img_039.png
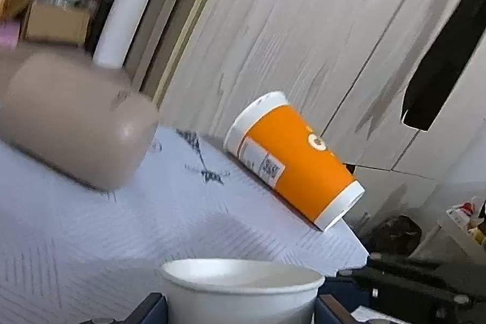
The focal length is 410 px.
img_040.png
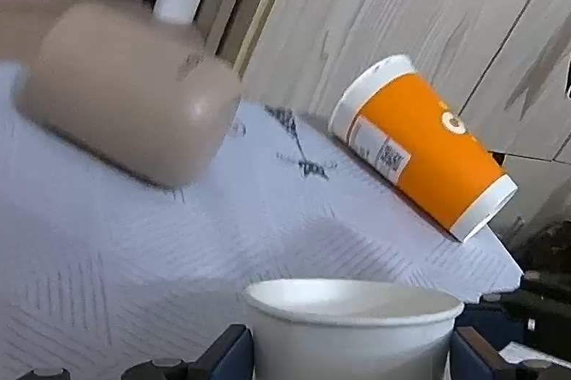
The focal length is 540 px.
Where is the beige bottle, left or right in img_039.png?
left
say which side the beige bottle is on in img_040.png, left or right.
left
